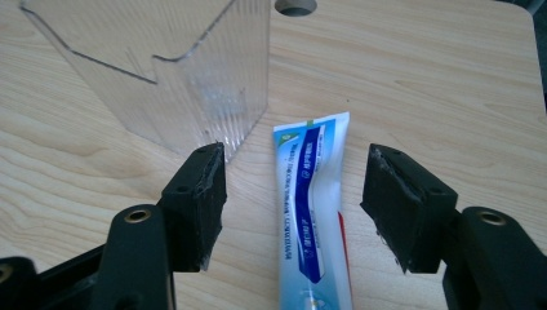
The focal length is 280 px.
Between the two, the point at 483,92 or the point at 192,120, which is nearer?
the point at 192,120

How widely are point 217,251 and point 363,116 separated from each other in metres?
0.154

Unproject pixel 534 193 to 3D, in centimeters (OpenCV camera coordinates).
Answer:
(18.1, 2.6, 19.3)

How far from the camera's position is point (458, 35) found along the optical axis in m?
0.286

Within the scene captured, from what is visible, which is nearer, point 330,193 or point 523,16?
point 330,193

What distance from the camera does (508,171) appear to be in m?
0.202

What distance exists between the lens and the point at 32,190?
20.6 cm

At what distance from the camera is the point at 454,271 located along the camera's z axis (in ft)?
0.221

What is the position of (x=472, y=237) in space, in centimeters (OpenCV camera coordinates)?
(4.4, 1.8, 6.2)

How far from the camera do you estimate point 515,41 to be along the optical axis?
0.912ft

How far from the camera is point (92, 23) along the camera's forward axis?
17.9 centimetres

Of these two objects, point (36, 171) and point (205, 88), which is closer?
point (205, 88)

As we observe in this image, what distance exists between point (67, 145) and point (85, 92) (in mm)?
60

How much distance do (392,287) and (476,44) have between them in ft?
0.843

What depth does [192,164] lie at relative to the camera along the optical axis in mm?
88

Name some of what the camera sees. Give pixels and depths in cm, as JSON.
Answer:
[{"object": "tube", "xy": [311, 213], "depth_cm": 16.1}]

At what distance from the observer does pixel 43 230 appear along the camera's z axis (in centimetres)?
19.0

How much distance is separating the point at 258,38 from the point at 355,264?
0.151 metres
